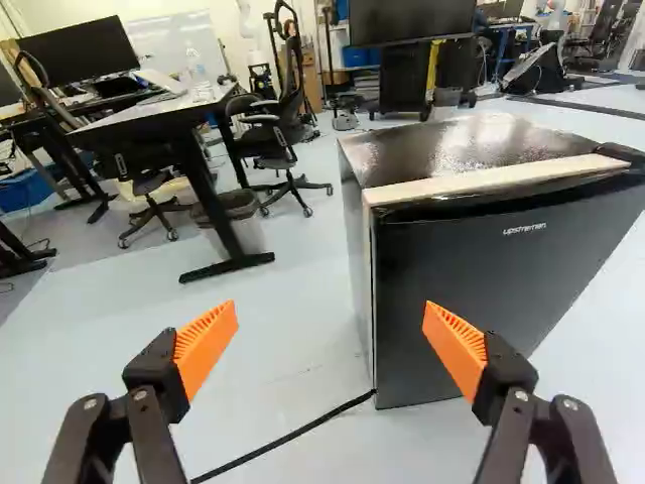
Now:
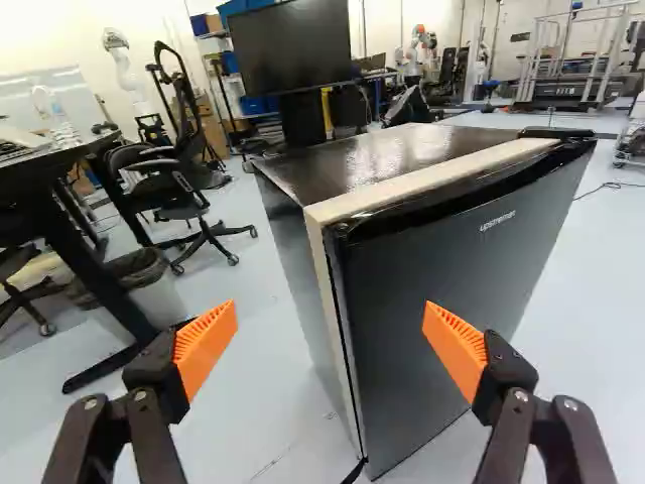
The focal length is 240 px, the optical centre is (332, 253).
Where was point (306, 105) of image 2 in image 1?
[410, 60]
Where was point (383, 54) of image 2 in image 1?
[521, 0]
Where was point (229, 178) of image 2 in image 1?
[318, 134]
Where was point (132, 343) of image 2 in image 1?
[227, 259]
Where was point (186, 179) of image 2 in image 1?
[283, 135]
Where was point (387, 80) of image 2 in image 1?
[519, 31]
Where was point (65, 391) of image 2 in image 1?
[180, 281]
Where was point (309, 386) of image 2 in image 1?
[347, 329]
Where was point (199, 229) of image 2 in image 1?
[285, 179]
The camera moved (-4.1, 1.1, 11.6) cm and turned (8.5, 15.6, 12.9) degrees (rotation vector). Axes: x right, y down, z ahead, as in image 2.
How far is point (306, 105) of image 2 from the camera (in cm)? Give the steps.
Match in image 1: (410, 60)
Lens distortion: small
Corrected for the turn = (410, 60) rotated by (-8.5, -15.6, -12.9) degrees = (303, 113)
Disparity in y = 113 - 105 = 8 px, too small to triangulate
Estimated depth ≈ 353.2 cm
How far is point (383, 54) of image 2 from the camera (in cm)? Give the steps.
Match in image 1: (521, 0)
Lens distortion: too large to triangulate
Estimated depth ≈ 573.8 cm
